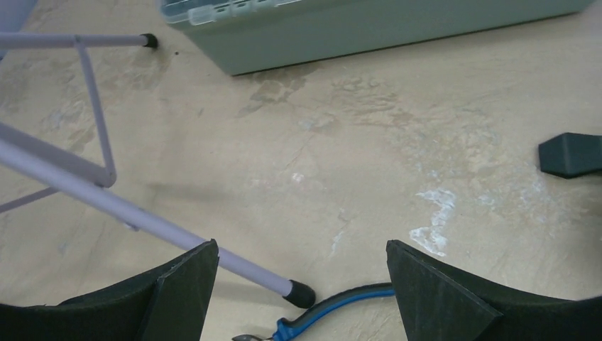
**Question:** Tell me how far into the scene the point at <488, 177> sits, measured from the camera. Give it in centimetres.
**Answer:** approx. 27.0 centimetres

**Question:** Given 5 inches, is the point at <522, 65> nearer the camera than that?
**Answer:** no

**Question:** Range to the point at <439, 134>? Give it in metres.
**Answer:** approx. 0.296 metres

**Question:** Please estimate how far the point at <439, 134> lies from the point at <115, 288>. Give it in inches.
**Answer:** approx. 11.3 inches

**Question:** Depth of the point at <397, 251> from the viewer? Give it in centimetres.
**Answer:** approx. 13.1 centimetres

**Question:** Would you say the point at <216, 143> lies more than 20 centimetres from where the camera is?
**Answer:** yes

